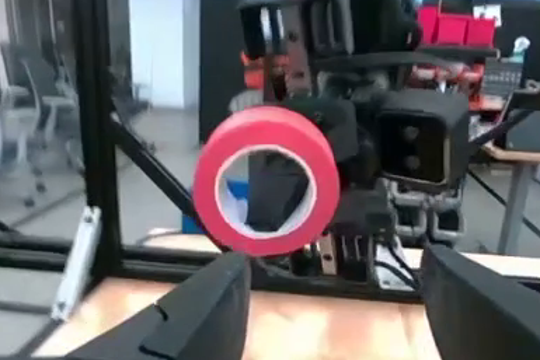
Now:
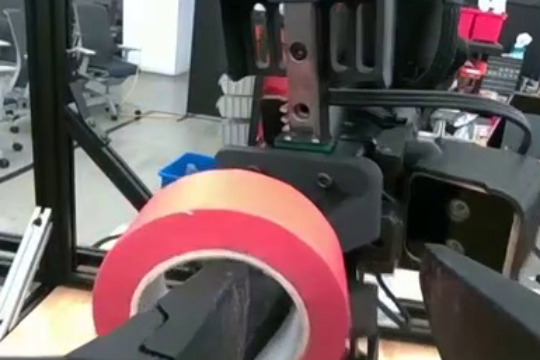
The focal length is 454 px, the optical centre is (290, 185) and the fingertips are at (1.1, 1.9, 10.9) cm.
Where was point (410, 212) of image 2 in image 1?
[381, 141]
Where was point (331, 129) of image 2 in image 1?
[320, 88]
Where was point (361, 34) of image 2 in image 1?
[331, 22]
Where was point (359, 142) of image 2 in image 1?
[339, 92]
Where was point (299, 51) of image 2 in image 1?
[292, 36]
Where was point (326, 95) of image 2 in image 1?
[313, 65]
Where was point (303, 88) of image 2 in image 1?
[298, 60]
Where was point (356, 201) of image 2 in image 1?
[340, 128]
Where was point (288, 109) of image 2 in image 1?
[290, 77]
